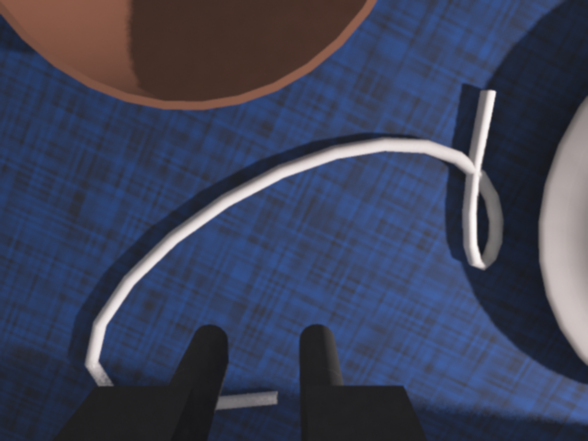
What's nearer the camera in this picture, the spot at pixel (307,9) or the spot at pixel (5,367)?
spot at pixel (307,9)
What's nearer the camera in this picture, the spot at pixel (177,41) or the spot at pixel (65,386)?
spot at pixel (177,41)
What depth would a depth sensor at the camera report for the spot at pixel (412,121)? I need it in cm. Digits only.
20.8
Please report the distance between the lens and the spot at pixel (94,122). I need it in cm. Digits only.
21.0
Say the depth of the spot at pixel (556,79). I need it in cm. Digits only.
20.3
